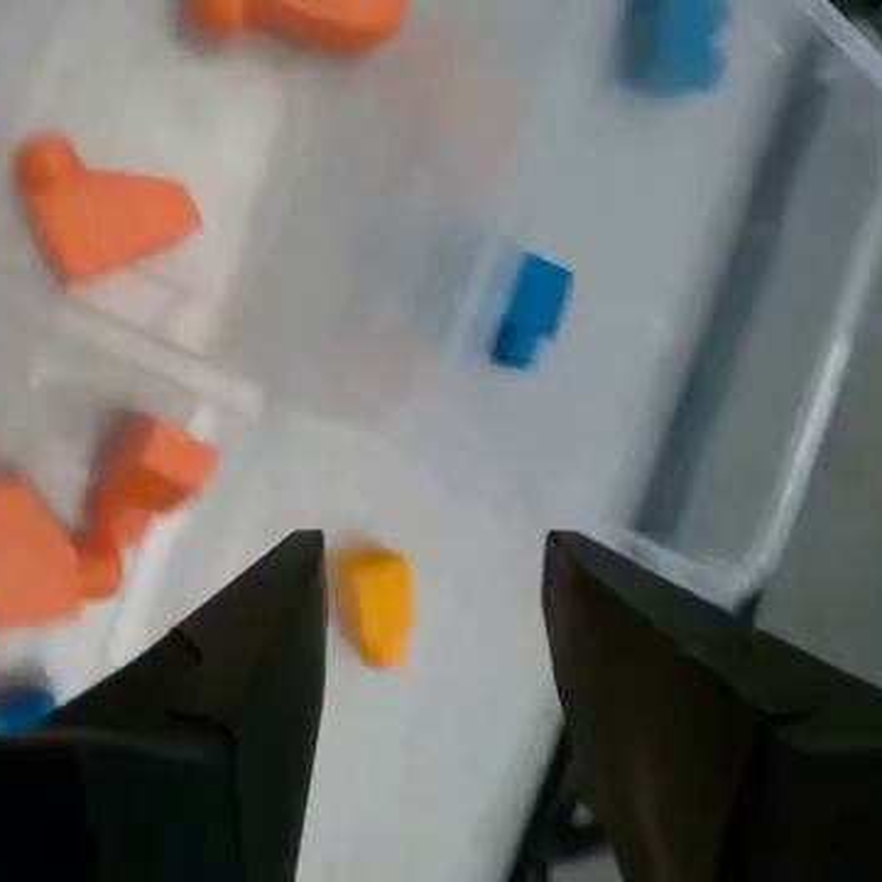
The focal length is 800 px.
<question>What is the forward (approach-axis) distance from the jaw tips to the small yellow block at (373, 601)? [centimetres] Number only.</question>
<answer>25.9</answer>
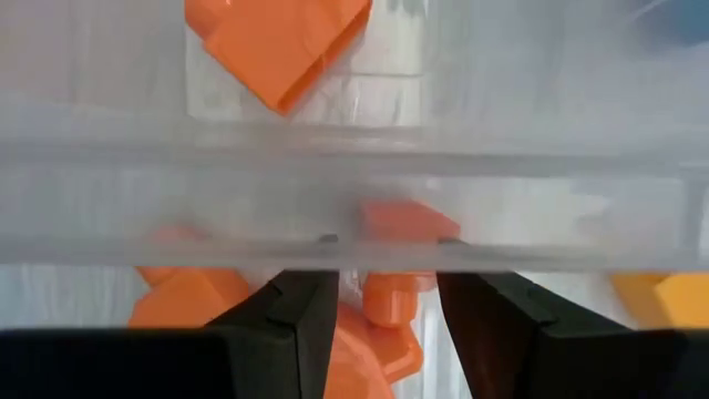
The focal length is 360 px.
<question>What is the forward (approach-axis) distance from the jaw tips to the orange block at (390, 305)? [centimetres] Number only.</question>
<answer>3.9</answer>
